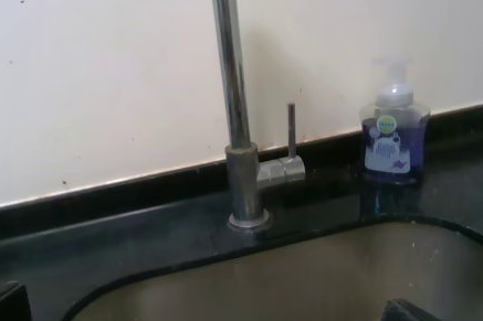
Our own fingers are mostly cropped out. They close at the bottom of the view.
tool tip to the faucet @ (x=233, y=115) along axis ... 32.3 centimetres
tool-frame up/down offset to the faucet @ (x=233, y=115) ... Down 4.7 centimetres
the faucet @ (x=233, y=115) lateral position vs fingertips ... Right 2.7 centimetres
